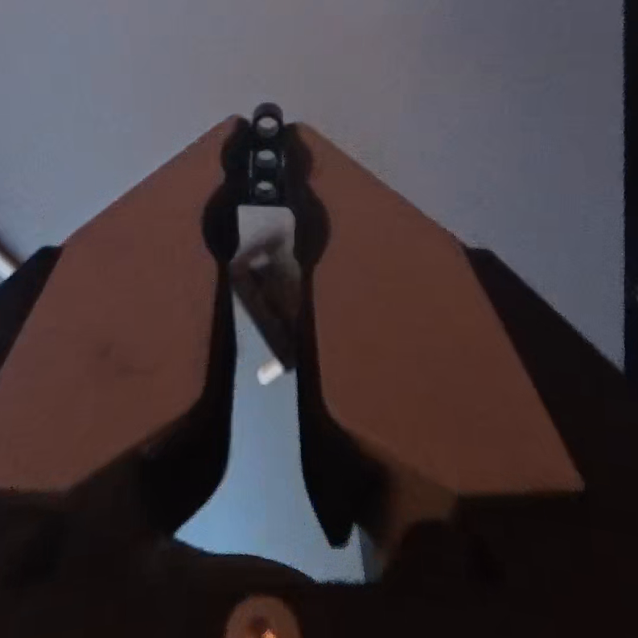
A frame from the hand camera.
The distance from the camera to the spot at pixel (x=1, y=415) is 2.9 in.
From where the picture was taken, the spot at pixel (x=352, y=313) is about 3.4 in away.
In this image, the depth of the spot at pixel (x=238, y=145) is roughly 4.8 in.
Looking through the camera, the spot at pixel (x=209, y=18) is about 8.3 in away.
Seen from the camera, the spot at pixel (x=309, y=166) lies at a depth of 4.5 in.
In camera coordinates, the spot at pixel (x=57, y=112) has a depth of 8.3 in.
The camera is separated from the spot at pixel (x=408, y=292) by 3.5 in.
